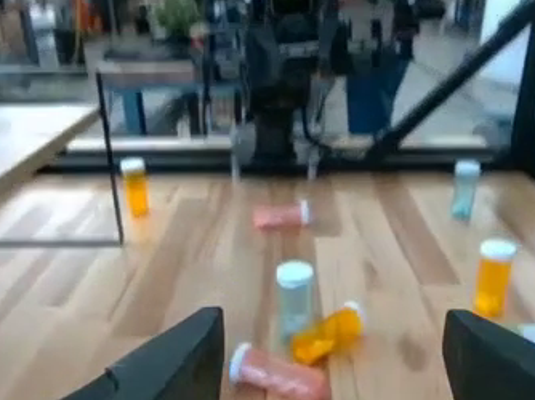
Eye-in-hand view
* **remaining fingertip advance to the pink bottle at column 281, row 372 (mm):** 208
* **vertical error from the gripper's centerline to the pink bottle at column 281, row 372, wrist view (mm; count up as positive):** -149
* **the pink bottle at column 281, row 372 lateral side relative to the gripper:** left
